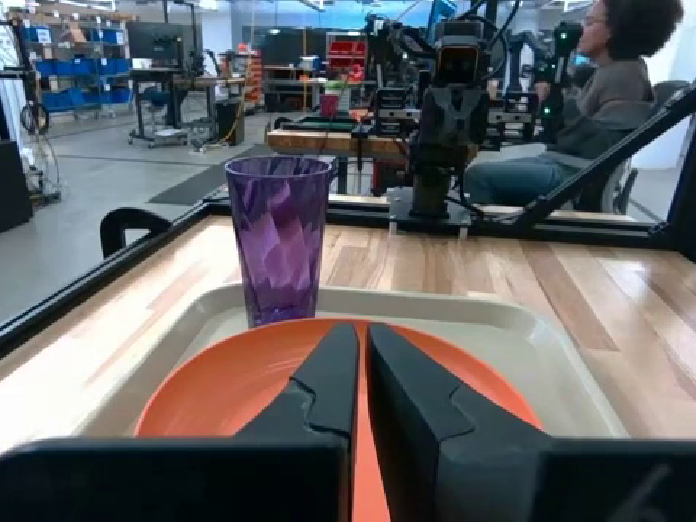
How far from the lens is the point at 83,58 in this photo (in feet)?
16.429

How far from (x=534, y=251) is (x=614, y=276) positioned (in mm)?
108

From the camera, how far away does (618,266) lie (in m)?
0.641

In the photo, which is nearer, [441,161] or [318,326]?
[318,326]

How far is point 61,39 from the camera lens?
476.3 centimetres

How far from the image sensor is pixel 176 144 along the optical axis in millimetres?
5328

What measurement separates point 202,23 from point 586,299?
563.6 cm

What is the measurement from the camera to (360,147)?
160.6cm

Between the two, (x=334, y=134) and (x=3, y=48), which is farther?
(x=3, y=48)

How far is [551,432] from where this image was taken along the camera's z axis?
338 millimetres

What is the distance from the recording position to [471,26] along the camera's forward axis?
1.877ft

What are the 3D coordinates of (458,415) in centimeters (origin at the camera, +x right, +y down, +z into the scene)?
(1.5, 2.1, 6.5)

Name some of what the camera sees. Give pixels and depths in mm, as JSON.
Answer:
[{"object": "plate", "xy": [226, 384], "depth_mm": 326}]

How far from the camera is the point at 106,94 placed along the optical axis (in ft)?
17.474

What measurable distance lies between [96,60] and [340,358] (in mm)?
6173

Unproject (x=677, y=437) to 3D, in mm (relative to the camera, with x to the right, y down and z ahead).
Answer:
(236, 126, 341)

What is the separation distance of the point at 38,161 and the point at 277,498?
4493mm

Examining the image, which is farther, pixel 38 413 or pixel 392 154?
pixel 392 154
